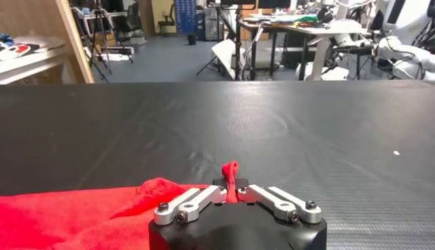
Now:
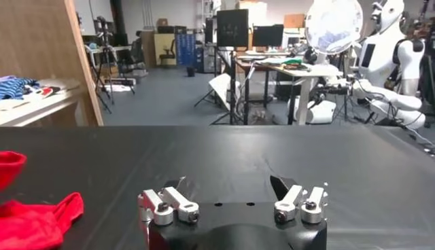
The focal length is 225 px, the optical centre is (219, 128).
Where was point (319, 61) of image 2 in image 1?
[339, 17]
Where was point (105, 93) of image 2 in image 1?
[102, 62]
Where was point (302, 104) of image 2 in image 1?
[316, 68]
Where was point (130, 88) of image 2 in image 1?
[128, 57]
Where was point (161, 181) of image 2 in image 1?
[156, 149]
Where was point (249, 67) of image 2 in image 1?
[257, 28]
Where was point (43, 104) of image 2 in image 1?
[19, 64]
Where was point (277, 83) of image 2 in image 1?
[284, 49]
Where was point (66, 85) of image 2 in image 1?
[47, 43]
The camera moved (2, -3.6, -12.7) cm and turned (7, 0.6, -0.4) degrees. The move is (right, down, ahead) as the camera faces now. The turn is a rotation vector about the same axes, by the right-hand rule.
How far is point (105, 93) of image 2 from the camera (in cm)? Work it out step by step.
Match in image 1: (102, 62)
Lens distortion: small
Without the rotation = (102, 62) rotated by (-7, -0.6, 0.4) degrees = (103, 90)
Disparity in y = 90 - 93 = -3 px, too small to triangulate
Estimated depth ~ 410.1 cm
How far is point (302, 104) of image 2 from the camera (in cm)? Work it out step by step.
Match in image 1: (316, 68)
Lens distortion: small
Without the rotation = (316, 68) rotated by (-7, -0.6, 0.4) degrees = (311, 97)
Disparity in x = 311 - 302 = 9 px, too small to triangulate
Estimated depth ~ 168.2 cm
